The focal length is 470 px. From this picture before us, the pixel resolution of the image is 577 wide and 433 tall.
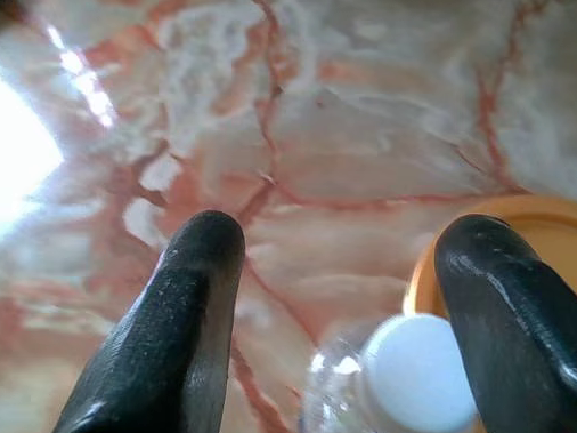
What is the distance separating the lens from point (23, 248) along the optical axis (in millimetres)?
280

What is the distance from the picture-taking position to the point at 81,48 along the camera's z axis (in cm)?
37.4

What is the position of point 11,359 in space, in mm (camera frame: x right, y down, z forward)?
(-144, 74, 245)

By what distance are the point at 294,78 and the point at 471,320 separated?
29.0cm

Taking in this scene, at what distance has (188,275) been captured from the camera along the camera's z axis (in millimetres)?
73

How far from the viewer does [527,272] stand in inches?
2.87

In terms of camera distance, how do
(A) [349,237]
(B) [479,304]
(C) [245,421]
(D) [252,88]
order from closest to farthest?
(B) [479,304], (C) [245,421], (A) [349,237], (D) [252,88]

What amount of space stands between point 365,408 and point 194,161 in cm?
23.3

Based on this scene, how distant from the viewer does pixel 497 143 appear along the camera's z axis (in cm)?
31.3

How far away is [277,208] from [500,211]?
0.130 metres

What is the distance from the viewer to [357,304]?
25.4 cm

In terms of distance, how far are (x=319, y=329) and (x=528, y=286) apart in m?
0.185

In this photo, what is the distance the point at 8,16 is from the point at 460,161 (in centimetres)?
38.7

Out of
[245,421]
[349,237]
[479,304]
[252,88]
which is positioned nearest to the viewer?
[479,304]

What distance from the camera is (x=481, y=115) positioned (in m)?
0.326

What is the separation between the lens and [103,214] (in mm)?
291

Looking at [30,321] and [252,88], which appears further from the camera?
[252,88]

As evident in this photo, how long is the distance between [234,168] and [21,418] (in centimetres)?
17.8

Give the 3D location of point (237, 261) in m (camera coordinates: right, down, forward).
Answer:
(-0.011, 0.010, 0.101)

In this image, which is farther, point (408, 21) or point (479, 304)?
point (408, 21)

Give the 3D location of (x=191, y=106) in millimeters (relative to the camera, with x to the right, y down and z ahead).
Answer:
(-70, -79, 335)

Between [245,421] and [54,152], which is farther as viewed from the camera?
[54,152]

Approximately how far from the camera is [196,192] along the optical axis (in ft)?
0.972
